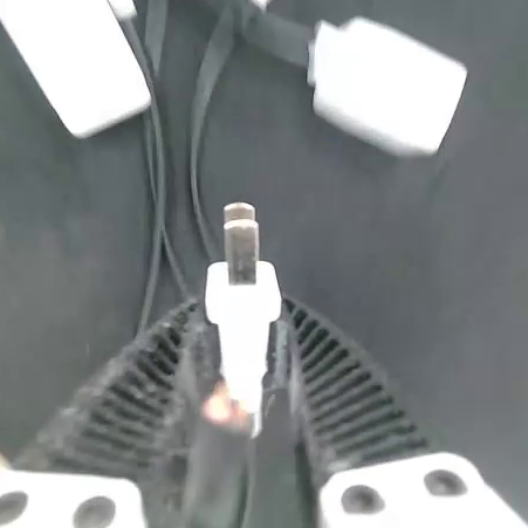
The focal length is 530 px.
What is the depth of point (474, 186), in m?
0.258
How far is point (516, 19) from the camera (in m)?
0.245
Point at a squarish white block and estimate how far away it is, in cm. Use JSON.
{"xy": [386, 86], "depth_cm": 21.0}
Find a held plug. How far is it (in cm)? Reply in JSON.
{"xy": [241, 308], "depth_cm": 11.7}
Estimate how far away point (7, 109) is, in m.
0.183
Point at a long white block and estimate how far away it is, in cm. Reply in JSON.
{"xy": [66, 50], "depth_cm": 17.1}
